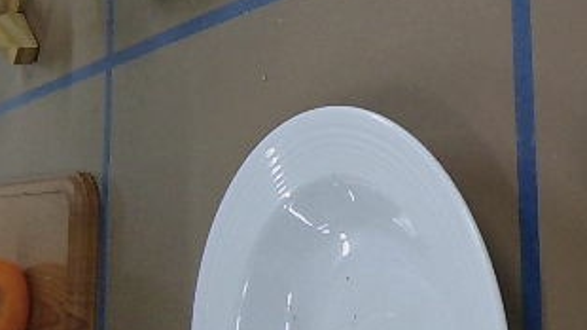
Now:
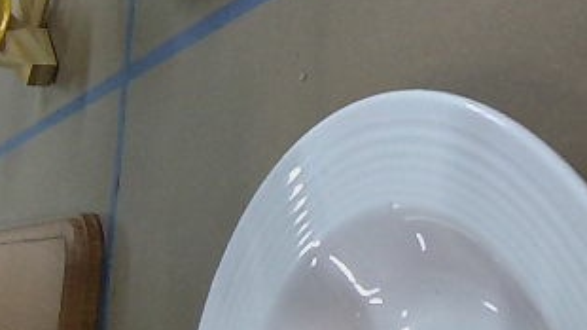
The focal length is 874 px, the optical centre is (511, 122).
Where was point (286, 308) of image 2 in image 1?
[265, 238]
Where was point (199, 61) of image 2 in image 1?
[178, 58]
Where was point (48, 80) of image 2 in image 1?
[30, 60]
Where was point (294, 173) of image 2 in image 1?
[270, 151]
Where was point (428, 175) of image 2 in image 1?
[356, 156]
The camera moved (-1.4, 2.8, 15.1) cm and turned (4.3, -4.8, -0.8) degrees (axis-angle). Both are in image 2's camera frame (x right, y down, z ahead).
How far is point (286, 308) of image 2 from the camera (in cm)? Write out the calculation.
In image 1: (265, 238)
Lens distortion: small
Without the rotation = (265, 238) rotated by (-4.3, 4.8, 0.8) degrees = (338, 300)
Parallax in x = 338 - 286 = 52 px
Pixels from centre = 338 - 511 = -173 px
Depth = (focal length * move right - pixels from centre * move ahead) / parallax = (874 * (-1.4) - (-173) * 15.1) / 52 = (-1223.6 - (-2612.3)) / 52 = 1388.7 / 52 = 26.7 cm
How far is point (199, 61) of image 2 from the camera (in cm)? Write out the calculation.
In image 1: (178, 58)
Lens distortion: small
Without the rotation = (178, 58) rotated by (-4.3, 4.8, 0.8) degrees = (261, 121)
Parallax in x = 261 - 199 = 62 px
Pixels from centre = 261 - 511 = -250 px
Depth = (focal length * move right - pixels from centre * move ahead) / parallax = (874 * (-1.4) - (-250) * 15.1) / 62 = (-1223.6 - (-3775)) / 62 = 2551.4 / 62 = 41.2 cm
